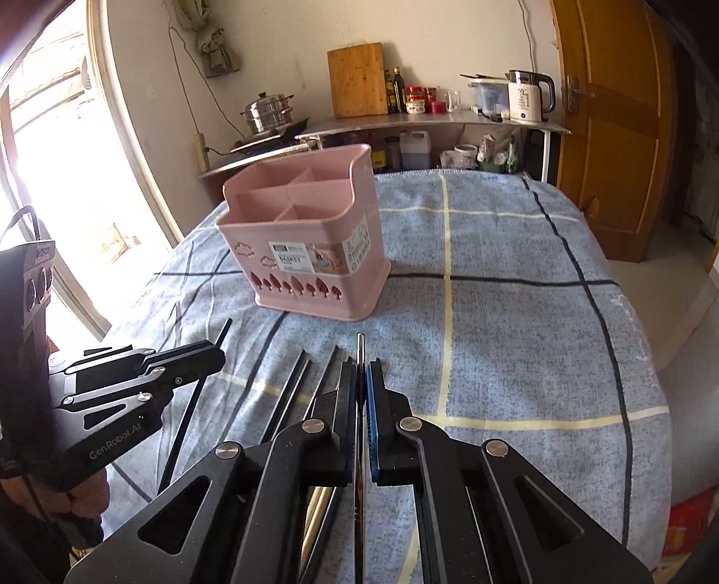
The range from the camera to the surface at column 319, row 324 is 27.0 centimetres.
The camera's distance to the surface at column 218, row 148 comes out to 132.7 centimetres.
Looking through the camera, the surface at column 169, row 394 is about 12.1 centimetres away.
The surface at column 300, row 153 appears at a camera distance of 25.9 centimetres.
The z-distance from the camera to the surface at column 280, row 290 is 28.8 centimetres.
